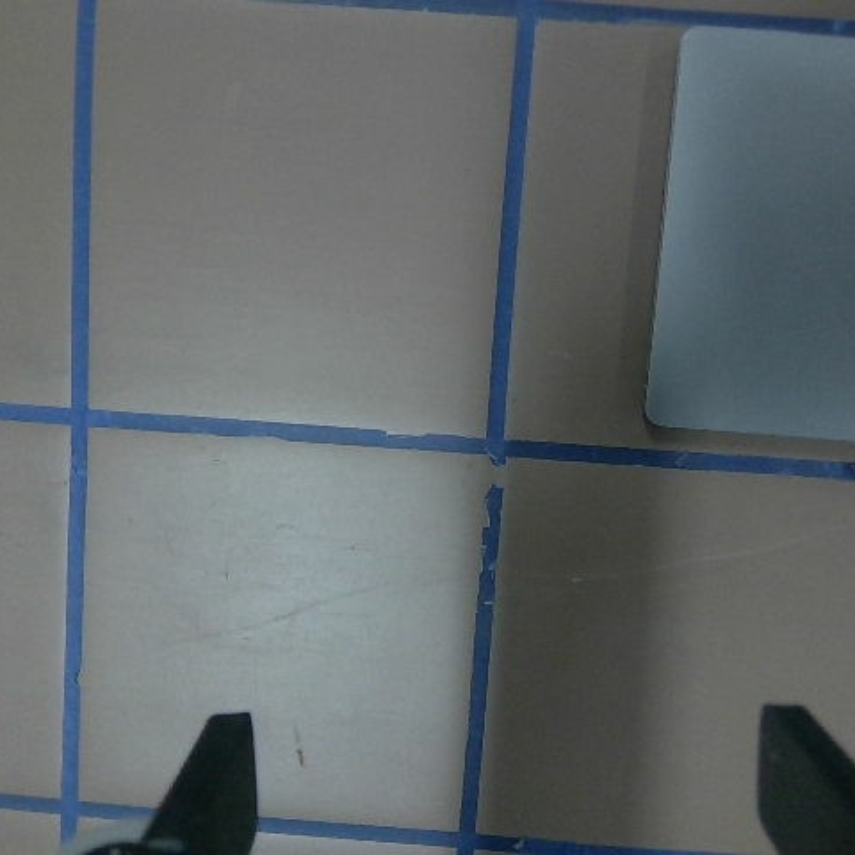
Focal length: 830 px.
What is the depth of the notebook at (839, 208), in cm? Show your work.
Real size ≈ 21.2 cm
Edge pixels: (823, 437), (852, 39)
Size in pixels = √((852 - 823)² + (437 - 39)²) = 399 px
Depth = focal length × real size / size in pixels = 830 × 21.2 / 399 = 44.1 cm
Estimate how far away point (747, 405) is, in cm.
45.7
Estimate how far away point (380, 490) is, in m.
0.48
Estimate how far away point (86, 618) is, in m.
0.49
